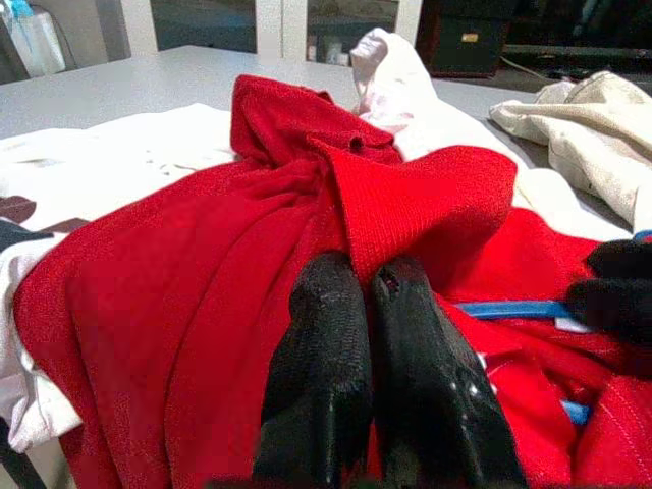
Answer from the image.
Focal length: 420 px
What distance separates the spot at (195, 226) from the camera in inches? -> about 9.0 inches
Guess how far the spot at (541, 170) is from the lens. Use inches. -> about 14.7 inches
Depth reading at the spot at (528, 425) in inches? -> about 5.2 inches
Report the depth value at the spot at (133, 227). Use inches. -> about 9.3 inches
